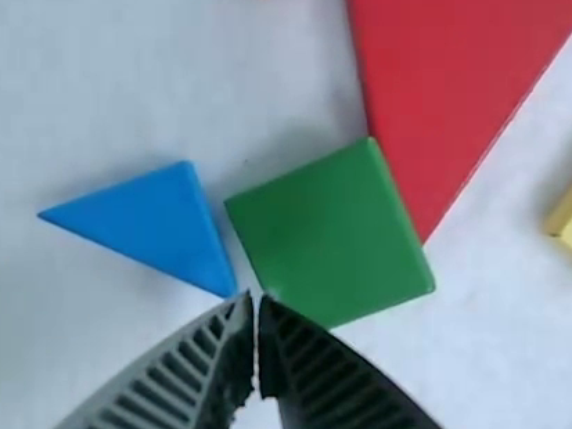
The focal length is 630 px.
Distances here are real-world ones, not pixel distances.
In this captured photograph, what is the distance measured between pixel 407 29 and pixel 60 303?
0.09 metres

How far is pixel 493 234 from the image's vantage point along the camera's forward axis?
0.469ft

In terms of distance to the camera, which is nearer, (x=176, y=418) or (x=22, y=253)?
(x=176, y=418)

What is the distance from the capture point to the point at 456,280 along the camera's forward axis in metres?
0.14

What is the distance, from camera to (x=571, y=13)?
5.14 inches

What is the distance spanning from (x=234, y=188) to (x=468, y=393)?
0.238 feet

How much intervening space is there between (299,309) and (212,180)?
33mm

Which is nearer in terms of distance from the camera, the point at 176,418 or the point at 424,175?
the point at 176,418

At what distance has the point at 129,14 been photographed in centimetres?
13.0

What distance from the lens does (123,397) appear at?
98 mm

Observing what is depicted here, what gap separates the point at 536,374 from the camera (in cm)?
15.0

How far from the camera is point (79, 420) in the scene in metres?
0.09

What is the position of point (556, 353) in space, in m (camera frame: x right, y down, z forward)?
(0.063, 0.032, 0.149)

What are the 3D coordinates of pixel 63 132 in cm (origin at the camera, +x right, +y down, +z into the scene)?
(-4.7, -1.7, 13.2)

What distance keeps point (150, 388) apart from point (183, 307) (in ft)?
0.13

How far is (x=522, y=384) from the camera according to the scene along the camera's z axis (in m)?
0.15

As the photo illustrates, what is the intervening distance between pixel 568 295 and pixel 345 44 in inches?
3.02

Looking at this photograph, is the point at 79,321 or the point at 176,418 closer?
the point at 176,418

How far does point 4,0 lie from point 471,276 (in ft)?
0.38

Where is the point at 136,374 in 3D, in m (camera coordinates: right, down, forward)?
(-0.024, 0.026, 0.102)

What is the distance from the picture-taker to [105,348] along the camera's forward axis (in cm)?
14.0
